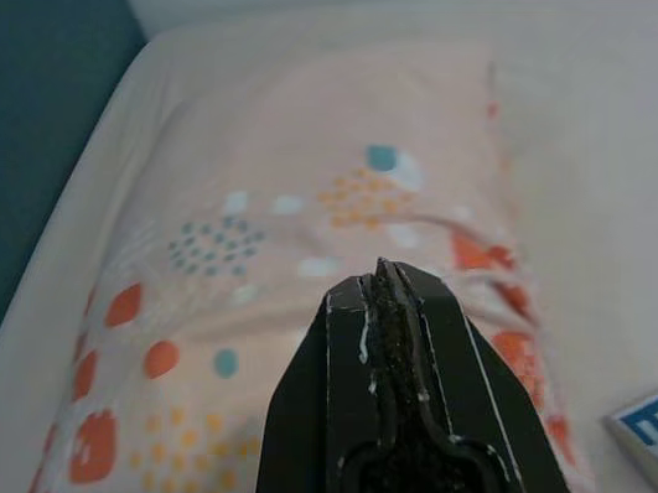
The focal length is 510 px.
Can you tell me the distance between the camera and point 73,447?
10.21 inches

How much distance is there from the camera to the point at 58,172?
2.156ft

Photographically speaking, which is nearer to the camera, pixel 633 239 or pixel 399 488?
pixel 399 488

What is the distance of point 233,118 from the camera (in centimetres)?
40.3

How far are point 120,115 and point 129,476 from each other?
24.91 inches

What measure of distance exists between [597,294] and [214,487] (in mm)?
351

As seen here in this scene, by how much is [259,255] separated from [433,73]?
250 mm

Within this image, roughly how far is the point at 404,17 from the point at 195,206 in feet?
2.01

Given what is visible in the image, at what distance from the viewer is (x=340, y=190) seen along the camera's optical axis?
32.1 centimetres

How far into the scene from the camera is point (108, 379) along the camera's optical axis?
269mm

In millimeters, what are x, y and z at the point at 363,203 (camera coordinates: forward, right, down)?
(312, 21, -26)

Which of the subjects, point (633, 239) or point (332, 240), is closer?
point (332, 240)

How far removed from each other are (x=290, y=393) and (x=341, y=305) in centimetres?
1.8

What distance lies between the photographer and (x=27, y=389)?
473 mm

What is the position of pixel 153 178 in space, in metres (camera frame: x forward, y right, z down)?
(0.389, -0.134, -0.051)

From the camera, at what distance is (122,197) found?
62.9 centimetres

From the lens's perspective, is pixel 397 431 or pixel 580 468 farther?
pixel 580 468

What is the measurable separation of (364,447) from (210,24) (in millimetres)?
930

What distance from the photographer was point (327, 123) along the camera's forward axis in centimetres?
37.1

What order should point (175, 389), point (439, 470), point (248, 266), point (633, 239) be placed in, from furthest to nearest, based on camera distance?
point (633, 239)
point (248, 266)
point (175, 389)
point (439, 470)

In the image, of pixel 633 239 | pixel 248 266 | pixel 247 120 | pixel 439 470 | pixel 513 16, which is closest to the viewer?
pixel 439 470

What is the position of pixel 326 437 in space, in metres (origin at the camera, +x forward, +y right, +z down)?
(0.064, 0.000, 0.024)

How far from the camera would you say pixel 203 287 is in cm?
28.4
